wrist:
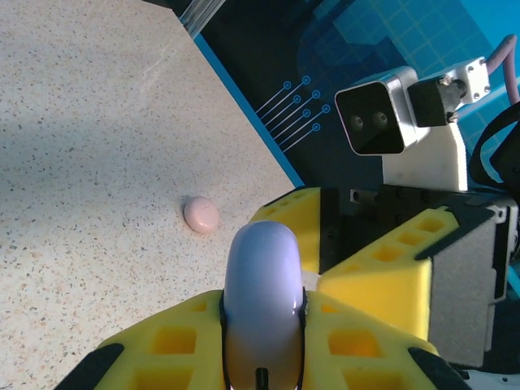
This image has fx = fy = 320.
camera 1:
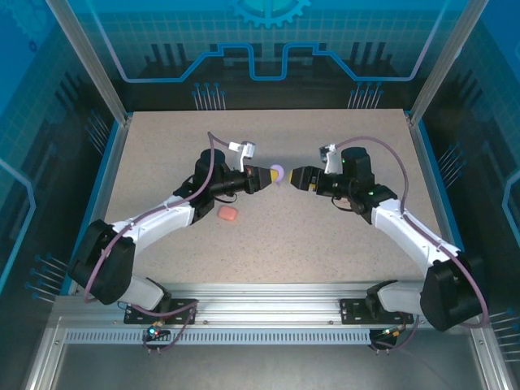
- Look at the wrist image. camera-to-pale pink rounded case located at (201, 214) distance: 39.4 cm
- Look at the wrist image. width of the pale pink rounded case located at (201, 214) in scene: 4.9 cm
